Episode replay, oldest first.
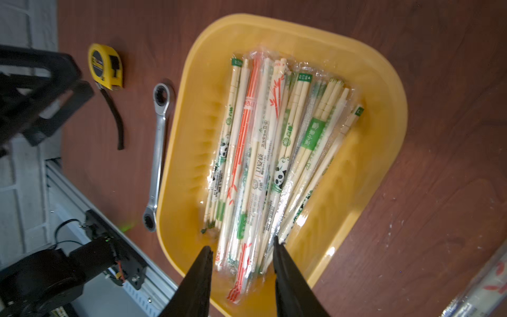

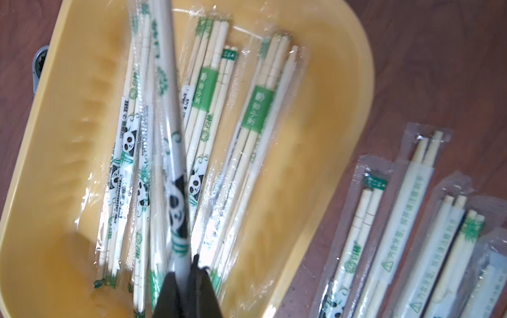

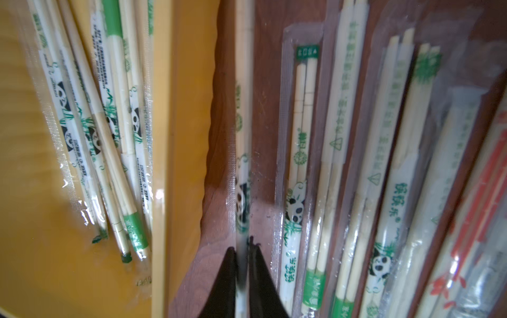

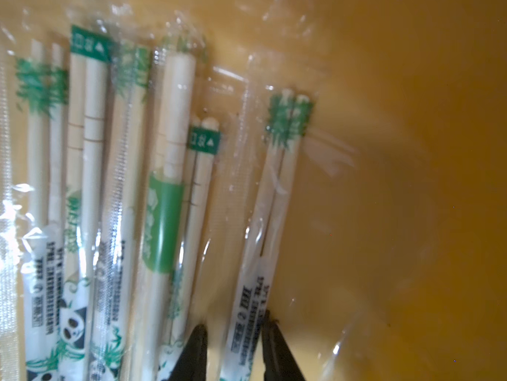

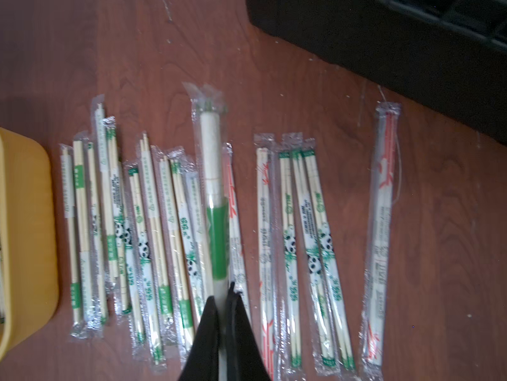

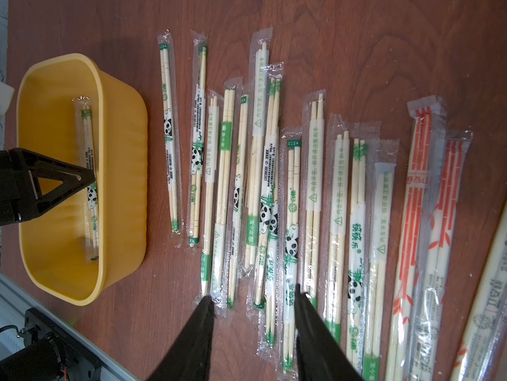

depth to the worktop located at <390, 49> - 15.9 centimetres.
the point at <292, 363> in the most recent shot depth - 19.8 centimetres.
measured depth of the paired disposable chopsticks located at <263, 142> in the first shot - 17.7 centimetres.
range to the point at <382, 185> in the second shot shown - 20.0 centimetres.
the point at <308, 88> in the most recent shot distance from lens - 18.4 centimetres.
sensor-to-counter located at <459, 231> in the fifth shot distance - 22.5 centimetres.
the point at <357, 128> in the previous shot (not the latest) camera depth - 23.3 centimetres.
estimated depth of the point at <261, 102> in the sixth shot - 19.9 centimetres.
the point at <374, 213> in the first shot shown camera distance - 16.3 centimetres.
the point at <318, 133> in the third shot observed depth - 10.4 centimetres.
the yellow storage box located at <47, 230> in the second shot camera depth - 18.5 centimetres.
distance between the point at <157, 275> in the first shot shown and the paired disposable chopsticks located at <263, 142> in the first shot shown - 32.7 centimetres.
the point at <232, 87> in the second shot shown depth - 18.7 centimetres.
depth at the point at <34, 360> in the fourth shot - 8.2 centimetres.
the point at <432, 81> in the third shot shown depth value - 8.5 centimetres.
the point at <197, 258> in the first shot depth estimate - 7.3 centimetres.
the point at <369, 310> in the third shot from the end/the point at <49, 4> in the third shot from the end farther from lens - The point at <369, 310> in the third shot from the end.
